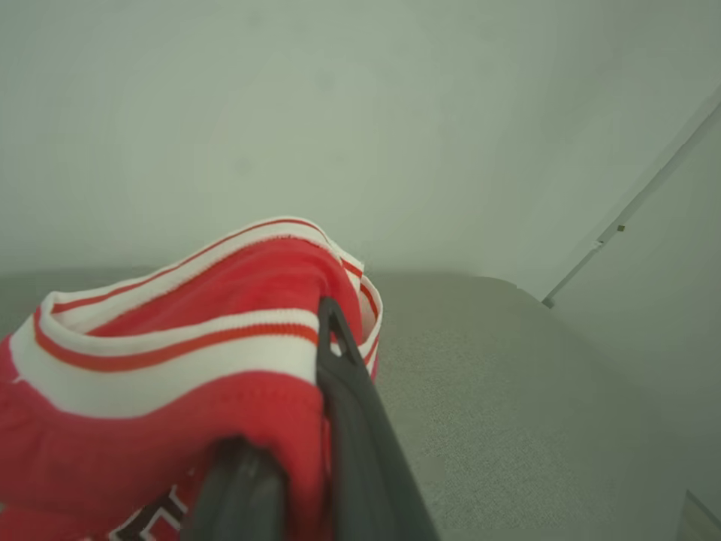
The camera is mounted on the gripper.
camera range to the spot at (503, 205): 59.8 cm
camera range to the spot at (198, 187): 38.8 cm
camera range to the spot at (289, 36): 34.0 cm
